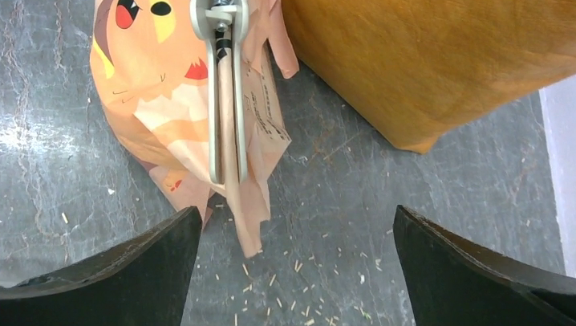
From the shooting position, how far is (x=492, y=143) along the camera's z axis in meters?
0.46

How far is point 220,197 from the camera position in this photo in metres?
0.29

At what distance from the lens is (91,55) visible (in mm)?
224

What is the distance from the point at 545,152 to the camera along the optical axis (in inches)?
20.19

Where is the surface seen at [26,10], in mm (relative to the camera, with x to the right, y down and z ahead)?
(-196, -114, 269)

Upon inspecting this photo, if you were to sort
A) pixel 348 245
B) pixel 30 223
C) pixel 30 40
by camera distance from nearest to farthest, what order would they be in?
1. pixel 30 223
2. pixel 30 40
3. pixel 348 245

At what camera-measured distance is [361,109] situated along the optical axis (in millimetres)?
316

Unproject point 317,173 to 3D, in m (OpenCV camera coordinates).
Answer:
(0.029, 0.011, 0.338)

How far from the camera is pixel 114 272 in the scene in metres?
0.08

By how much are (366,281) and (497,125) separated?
1.029 ft

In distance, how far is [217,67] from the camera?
141 mm

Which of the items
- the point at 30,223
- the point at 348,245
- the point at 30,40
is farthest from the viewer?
the point at 348,245

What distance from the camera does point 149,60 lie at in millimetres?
204

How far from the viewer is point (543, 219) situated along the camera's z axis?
1.550 feet

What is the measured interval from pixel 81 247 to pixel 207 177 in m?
0.14

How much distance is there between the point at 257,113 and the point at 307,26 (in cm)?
8.9

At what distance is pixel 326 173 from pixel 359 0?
177 mm

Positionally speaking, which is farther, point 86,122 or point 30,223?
point 86,122

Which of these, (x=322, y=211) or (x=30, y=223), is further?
(x=322, y=211)

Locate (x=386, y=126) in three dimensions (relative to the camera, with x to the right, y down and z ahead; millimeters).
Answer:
(89, -33, 309)

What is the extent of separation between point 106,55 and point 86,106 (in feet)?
0.23

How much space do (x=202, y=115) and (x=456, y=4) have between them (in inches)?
5.27

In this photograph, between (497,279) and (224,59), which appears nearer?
(497,279)
